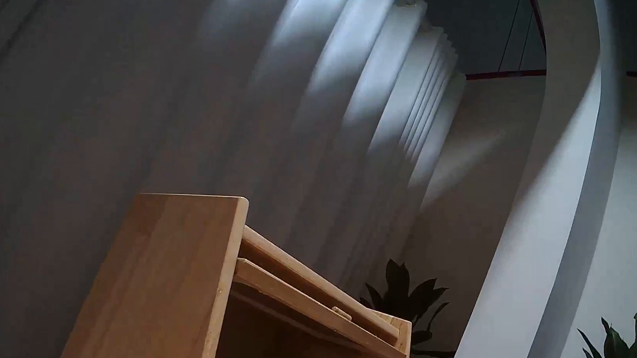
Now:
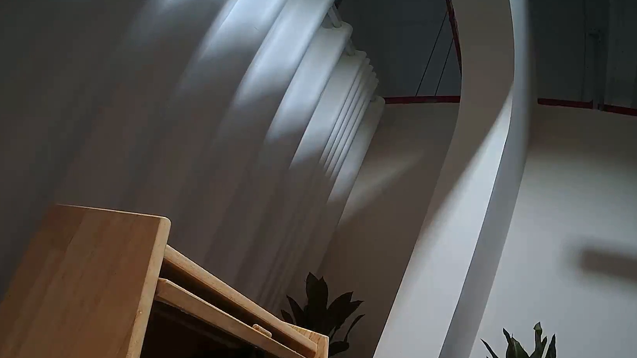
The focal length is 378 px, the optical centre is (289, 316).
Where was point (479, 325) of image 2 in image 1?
[575, 313]
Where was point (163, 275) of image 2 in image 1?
[243, 255]
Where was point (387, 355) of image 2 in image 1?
[474, 345]
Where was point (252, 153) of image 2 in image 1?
[329, 138]
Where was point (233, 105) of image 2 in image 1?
[308, 90]
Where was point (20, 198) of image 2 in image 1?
[107, 191]
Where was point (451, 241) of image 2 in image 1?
[544, 222]
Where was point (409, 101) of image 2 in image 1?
[492, 76]
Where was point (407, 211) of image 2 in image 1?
[495, 192]
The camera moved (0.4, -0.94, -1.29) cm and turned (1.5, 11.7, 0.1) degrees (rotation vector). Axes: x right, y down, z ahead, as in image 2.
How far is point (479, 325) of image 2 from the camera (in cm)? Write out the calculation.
Same point in image 1: (575, 313)
Lens distortion: too large to triangulate
Estimated depth ≈ 170.1 cm
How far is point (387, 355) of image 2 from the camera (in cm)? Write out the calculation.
Same point in image 1: (474, 345)
Lens distortion: small
Without the rotation = (474, 345) rotated by (-1.5, -11.7, -0.1) degrees = (386, 352)
Parallax in y = 352 - 355 = -3 px, too small to triangulate
Estimated depth ≈ 127.7 cm
